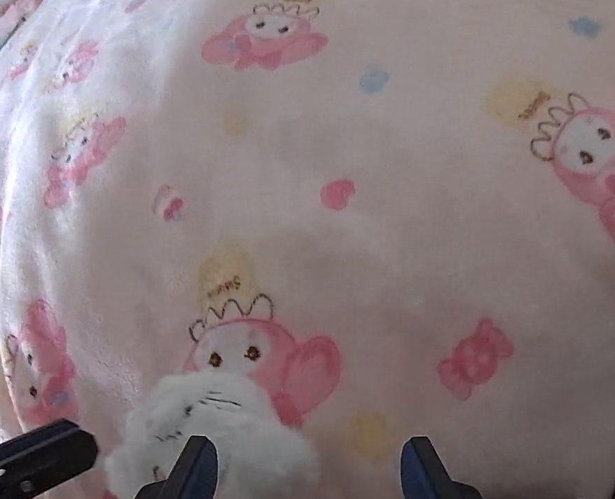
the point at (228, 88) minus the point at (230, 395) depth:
84 millimeters
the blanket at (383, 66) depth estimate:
219 millimeters
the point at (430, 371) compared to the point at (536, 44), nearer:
the point at (430, 371)
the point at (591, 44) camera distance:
184 millimeters
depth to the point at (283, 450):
156 millimeters
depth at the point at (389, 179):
188 millimeters
